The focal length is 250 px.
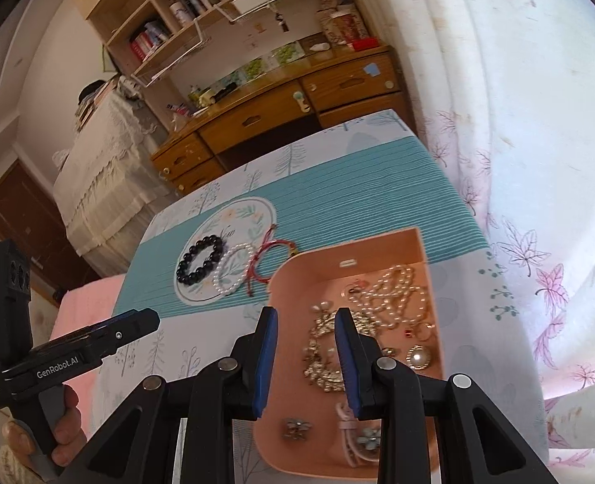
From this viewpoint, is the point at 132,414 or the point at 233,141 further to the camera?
the point at 233,141

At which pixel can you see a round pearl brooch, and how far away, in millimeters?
[418, 359], 159 millimeters

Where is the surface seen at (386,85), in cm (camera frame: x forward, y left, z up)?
(74.2, -31.4, 56.8)

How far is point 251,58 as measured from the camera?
114.9cm

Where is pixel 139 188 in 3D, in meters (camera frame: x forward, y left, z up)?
(1.142, 0.843, 0.294)

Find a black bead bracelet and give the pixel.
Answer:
[183, 266]

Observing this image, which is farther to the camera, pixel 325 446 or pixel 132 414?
pixel 325 446

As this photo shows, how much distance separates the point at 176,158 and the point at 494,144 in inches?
48.31

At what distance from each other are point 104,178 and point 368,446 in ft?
5.552

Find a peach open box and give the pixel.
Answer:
(356, 239)

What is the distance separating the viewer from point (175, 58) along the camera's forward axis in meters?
1.103

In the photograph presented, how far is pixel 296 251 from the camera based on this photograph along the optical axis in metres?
0.287

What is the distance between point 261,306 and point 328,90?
831mm

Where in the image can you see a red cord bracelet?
[278,245]

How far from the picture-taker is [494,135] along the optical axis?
22.2 centimetres

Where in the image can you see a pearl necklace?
(393,293)

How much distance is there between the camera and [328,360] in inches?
7.51

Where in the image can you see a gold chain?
[327,367]

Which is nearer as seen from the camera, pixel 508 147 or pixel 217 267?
pixel 508 147

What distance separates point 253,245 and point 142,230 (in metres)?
1.357

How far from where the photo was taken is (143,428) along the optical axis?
0.044 meters

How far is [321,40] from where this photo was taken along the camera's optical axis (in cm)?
100.8

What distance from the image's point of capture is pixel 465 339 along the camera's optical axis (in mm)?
153
